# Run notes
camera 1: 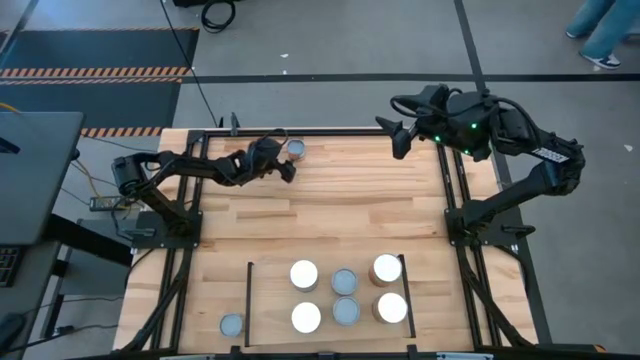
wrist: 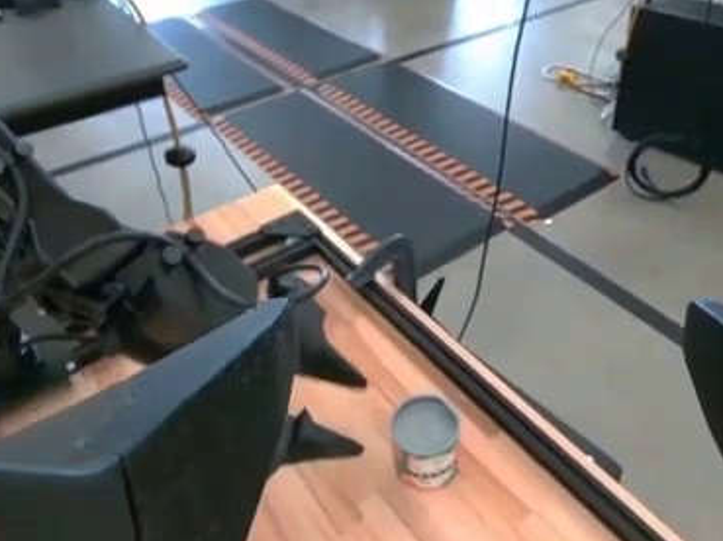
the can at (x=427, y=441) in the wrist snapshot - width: 0.059 m
